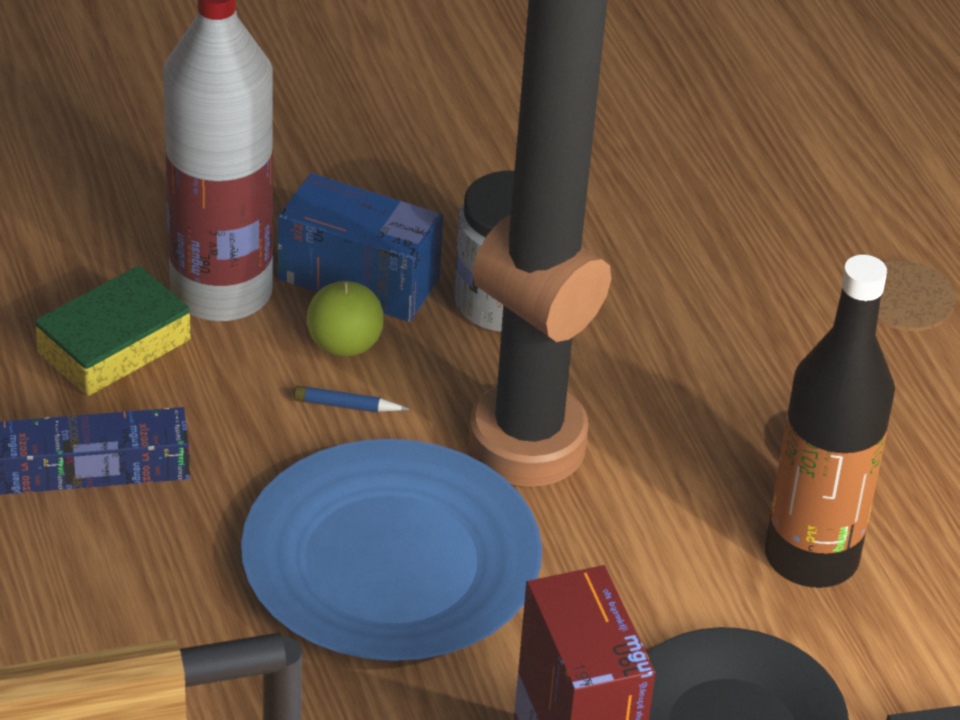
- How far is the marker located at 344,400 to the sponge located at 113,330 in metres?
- 0.20 metres
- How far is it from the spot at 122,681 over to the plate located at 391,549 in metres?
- 0.64 metres
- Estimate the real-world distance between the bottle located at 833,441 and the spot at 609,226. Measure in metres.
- 0.47 metres
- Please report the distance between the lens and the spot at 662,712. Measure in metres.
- 2.17 metres
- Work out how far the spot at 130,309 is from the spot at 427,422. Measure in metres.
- 0.27 metres
